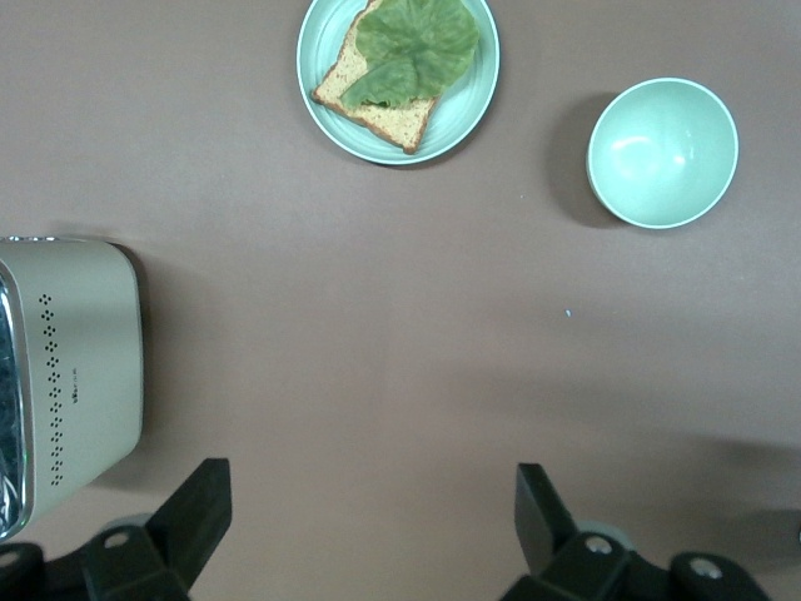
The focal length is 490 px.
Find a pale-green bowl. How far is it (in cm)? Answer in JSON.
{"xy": [663, 149], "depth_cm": 47.6}
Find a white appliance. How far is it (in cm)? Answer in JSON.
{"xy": [70, 324], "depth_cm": 42.2}
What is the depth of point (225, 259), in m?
0.529
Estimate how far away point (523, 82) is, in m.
0.488
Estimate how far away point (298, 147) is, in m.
0.508
